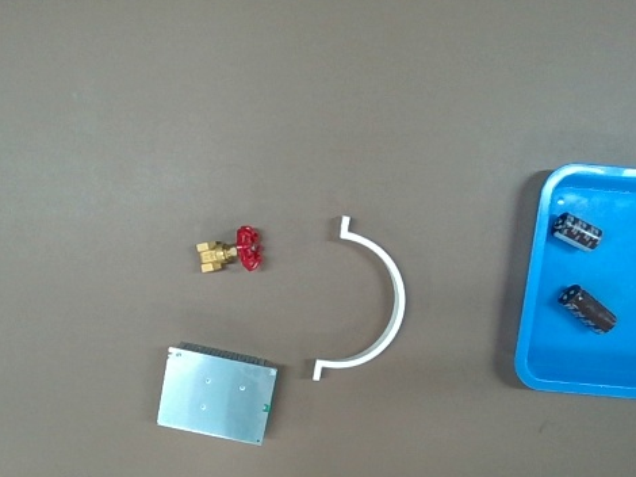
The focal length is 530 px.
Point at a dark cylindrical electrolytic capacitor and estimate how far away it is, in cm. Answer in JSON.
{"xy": [587, 309], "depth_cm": 60.8}
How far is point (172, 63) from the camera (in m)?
0.601
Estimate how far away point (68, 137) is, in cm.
61.7
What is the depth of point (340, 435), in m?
0.669
